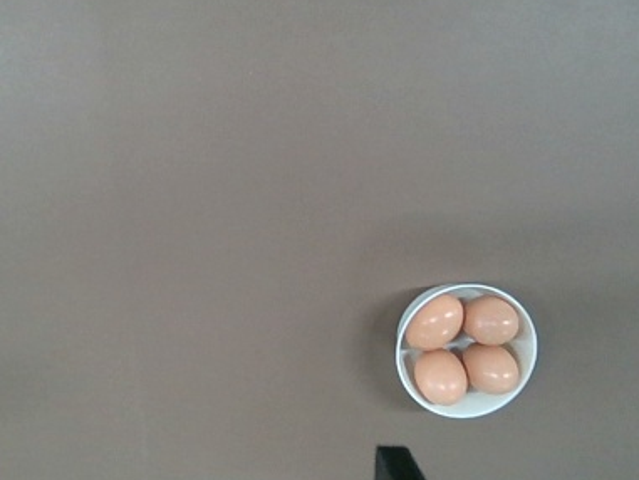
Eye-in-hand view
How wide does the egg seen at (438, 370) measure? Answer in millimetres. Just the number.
43
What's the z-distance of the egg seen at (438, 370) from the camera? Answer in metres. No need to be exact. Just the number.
0.55
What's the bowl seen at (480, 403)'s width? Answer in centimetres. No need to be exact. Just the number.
11
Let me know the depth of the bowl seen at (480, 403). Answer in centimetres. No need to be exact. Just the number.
56
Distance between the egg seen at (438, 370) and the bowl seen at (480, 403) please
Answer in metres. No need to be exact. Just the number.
0.05
